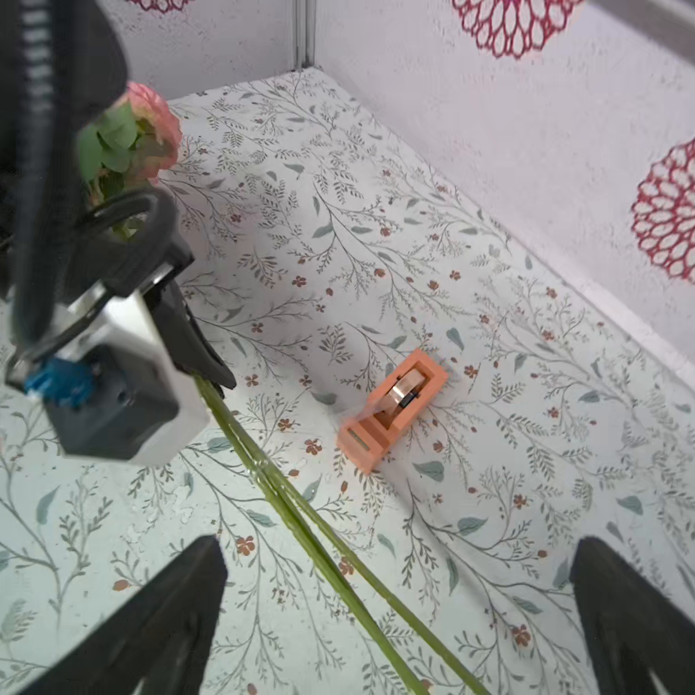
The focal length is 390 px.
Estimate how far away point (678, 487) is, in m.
0.455
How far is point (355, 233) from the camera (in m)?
0.555
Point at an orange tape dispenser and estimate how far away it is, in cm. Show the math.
Location: (406, 392)
Opposite edges: (371, 393), (409, 425)
Span in the image = sqrt((409 - 371)**2 + (425 - 393)**2) = 50 px
Real span ~ 4.6 cm
Distance = focal length * real span / span in the image = 390 * 4.6 / 50 = 35.9 cm
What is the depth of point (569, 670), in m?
0.339
